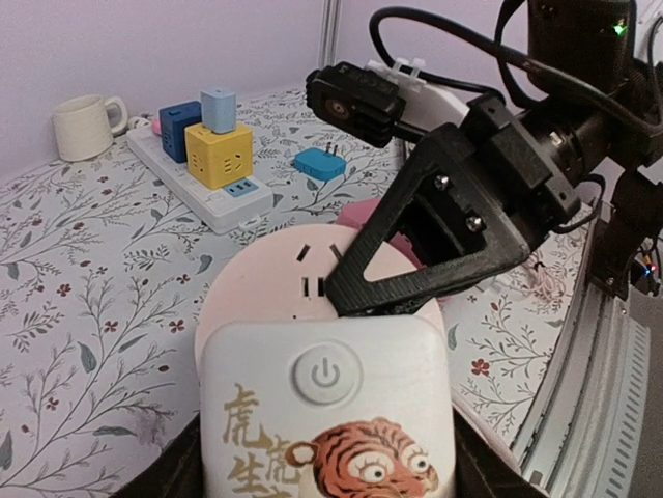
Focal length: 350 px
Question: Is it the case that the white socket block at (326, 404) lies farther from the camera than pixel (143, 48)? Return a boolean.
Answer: False

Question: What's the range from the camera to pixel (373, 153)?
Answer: Roughly 55.9 centimetres from the viewpoint.

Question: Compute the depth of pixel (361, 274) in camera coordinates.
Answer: Its depth is about 13.4 centimetres.

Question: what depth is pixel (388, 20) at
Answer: Roughly 70.6 centimetres from the viewpoint.

